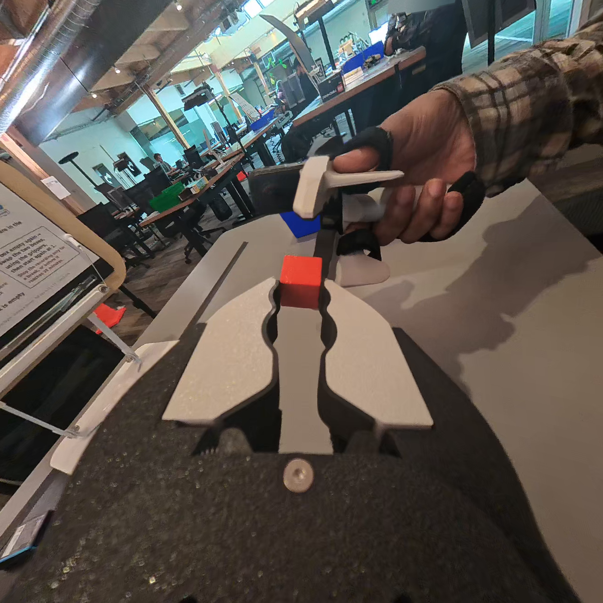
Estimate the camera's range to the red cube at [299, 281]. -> 12.6 centimeters
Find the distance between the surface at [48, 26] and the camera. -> 314.8 centimeters
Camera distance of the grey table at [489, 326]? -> 24.7 centimeters
